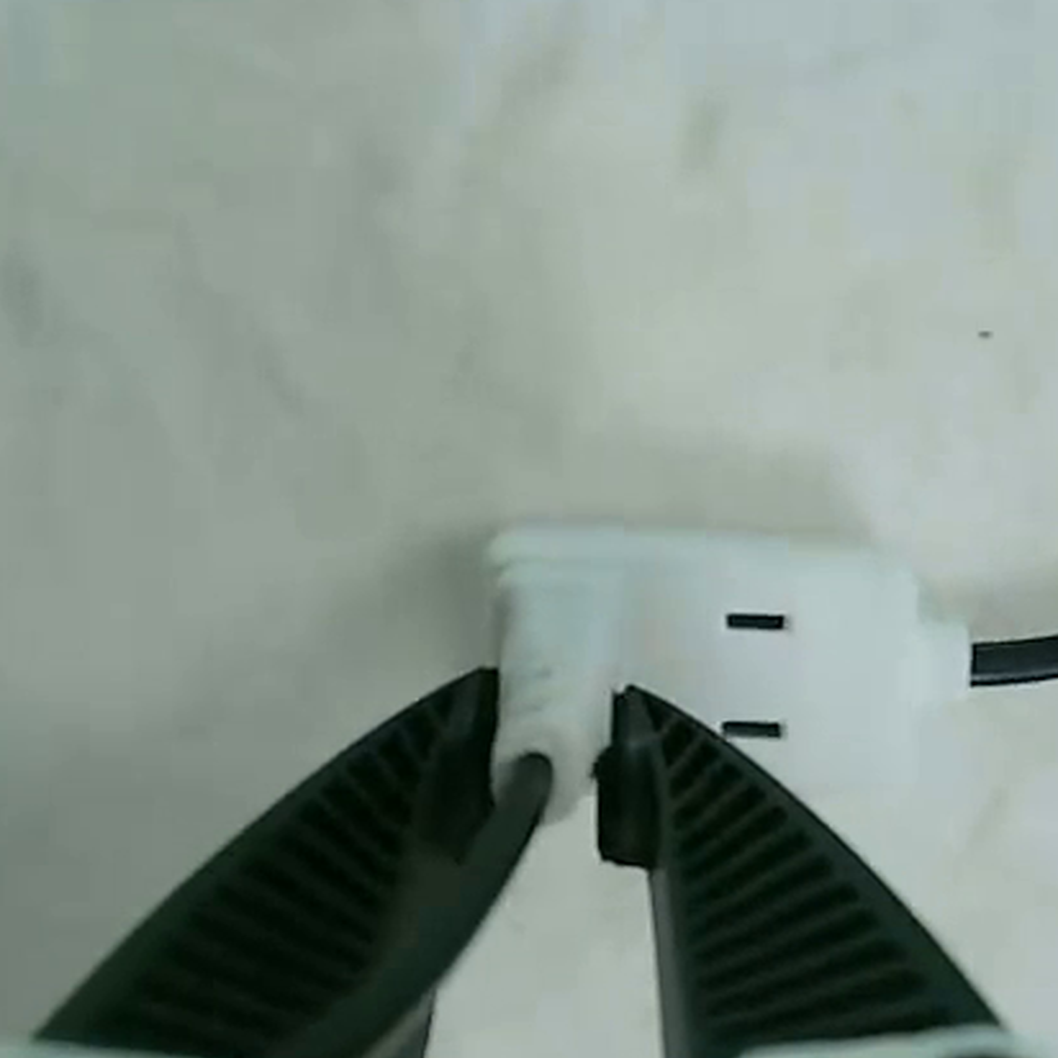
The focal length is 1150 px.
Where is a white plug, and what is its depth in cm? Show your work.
Pixel: (802, 648)
Edge pixels: (502, 673), (966, 662)
Apparent size = sqrt((966 - 502)^2 + (673 - 662)^2) = 464 px
Actual size: about 5.7 cm
Distance from the camera = focal length * actual size / apparent size = 1150 * 5.7 / 464 = 14.1 cm
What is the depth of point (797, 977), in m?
0.09
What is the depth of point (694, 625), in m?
0.14
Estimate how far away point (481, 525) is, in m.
0.14
